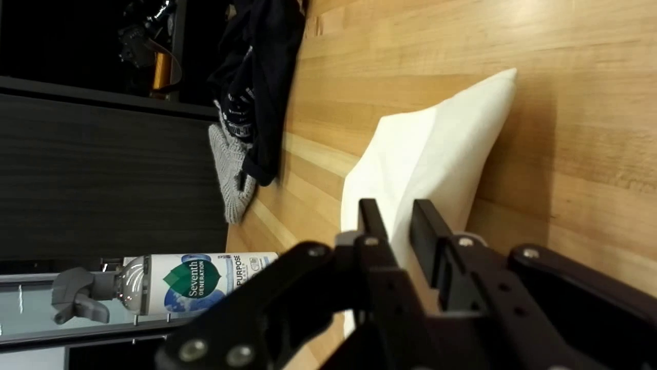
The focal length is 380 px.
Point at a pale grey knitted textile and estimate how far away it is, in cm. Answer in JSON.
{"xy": [229, 148], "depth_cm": 65.9}
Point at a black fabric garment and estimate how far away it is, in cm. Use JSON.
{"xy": [249, 81], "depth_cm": 58.1}
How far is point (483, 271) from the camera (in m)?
0.103
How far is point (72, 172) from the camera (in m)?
0.883
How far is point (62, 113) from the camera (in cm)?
86.3
